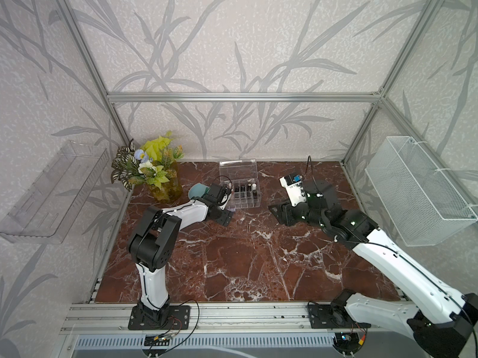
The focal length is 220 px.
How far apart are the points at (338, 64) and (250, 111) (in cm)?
40.6
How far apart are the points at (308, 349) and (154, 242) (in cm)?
61.3
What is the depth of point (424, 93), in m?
0.778
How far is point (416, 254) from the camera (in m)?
0.813
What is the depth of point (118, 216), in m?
1.069
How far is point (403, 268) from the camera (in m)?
0.428
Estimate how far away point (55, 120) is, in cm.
71.4
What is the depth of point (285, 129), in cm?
112.6
